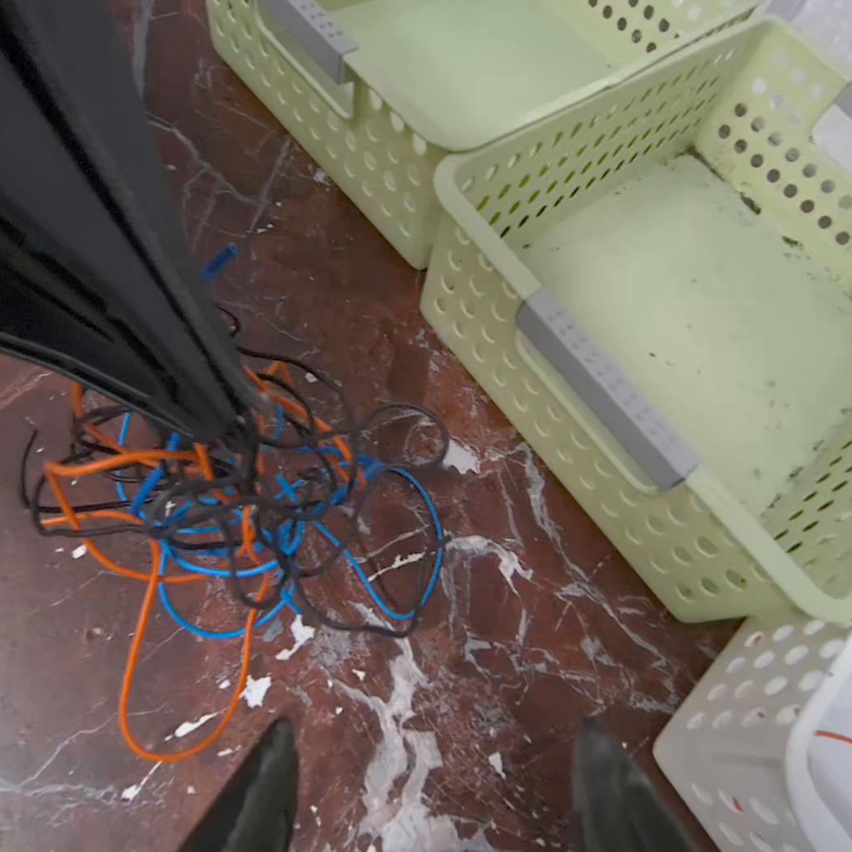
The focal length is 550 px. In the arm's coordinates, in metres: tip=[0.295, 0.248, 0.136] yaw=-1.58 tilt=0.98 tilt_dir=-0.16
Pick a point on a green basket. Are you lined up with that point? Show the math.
Green basket: at (746, 349)
Going straight down, the gripper lands at: (358, 746)
Gap right in the picture ~ 0.216 m
Gap up in the picture ~ 0.196 m
Picture right, in the arm's axes = (cos(yaw), sin(yaw)) = (cos(-1.58), sin(-1.58)) = (-0.009, -1.000)
Picture up, in the arm's axes = (-sin(yaw), cos(yaw)) = (1.000, -0.009)
Move = gap right * picture right + gap up * picture up = 0.216 * (-0.009, -1.000) + 0.196 * (1.000, -0.009) = (0.194, -0.218) m
Goal = tip + move = (0.295, 0.248) + (0.194, -0.218) = (0.489, 0.030) m
Distance to move = sqrt(0.194**2 + (-0.218)**2) = 0.292 m
Lined up (within 0.02 m)? 0.292 >= 0.02, so no
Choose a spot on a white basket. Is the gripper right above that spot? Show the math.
White basket: at (805, 796)
Going straight down, the gripper lands at: (358, 746)
Gap right in the picture ~ 0.112 m
Gap up in the picture ~ -0.011 m
Picture right, in the arm's axes = (cos(yaw), sin(yaw)) = (cos(-1.58), sin(-1.58)) = (-0.009, -1.000)
Picture up, in the arm's axes = (-sin(yaw), cos(yaw)) = (1.000, -0.009)
Move = gap right * picture right + gap up * picture up = 0.112 * (-0.009, -1.000) + (-0.011) * (1.000, -0.009) = (-0.012, -0.112) m
Goal = tip + move = (0.295, 0.248) + (-0.012, -0.112) = (0.283, 0.136) m
Distance to move = sqrt((-0.012)**2 + (-0.112)**2) = 0.113 m
Lined up (within 0.02 m)? 0.113 >= 0.02, so no
